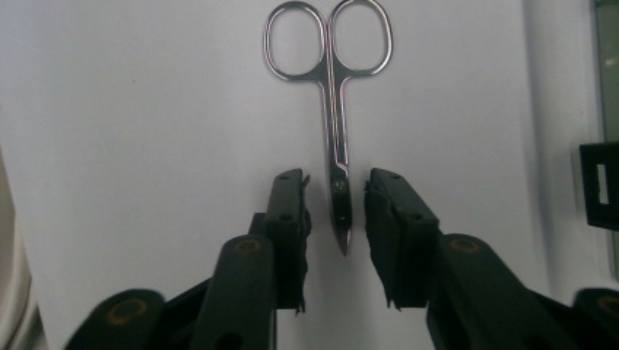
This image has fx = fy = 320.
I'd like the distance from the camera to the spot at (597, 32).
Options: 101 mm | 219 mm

101 mm

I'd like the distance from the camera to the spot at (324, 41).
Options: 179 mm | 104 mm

104 mm

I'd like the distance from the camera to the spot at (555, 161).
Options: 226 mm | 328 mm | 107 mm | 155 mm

107 mm

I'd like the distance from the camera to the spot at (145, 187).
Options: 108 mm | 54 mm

108 mm

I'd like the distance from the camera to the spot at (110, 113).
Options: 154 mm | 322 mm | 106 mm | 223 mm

106 mm

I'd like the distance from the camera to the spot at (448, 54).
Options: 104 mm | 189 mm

104 mm

